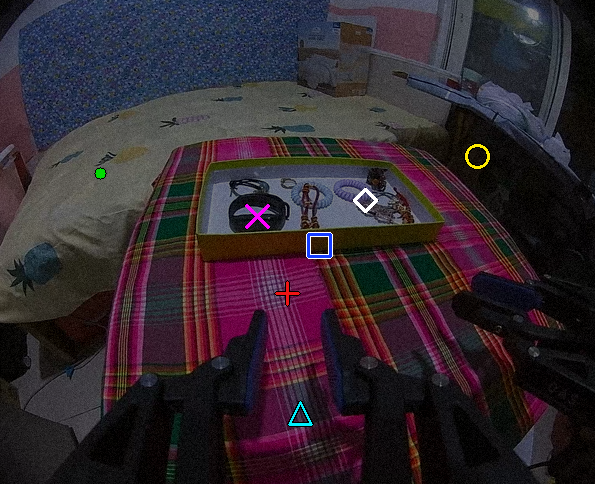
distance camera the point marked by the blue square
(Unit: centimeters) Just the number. 23.6
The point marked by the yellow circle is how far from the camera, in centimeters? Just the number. 100.0
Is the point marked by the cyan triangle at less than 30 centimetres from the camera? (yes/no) yes
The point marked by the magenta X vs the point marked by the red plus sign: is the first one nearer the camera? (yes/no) no
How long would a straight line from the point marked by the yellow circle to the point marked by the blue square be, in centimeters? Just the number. 133.5
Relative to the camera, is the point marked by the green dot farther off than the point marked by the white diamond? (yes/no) yes
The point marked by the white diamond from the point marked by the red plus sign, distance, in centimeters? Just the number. 18.2
